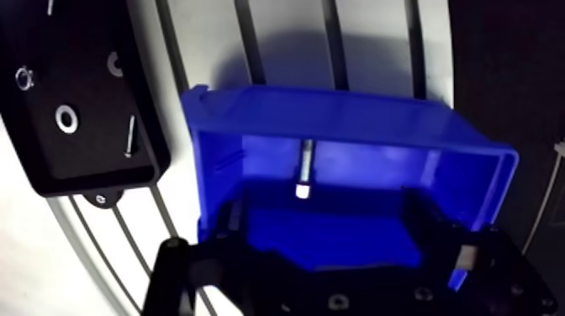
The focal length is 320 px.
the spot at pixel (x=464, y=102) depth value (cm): 99.7
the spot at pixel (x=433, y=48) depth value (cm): 17.1
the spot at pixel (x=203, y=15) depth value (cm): 17.8
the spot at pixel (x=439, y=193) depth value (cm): 19.4
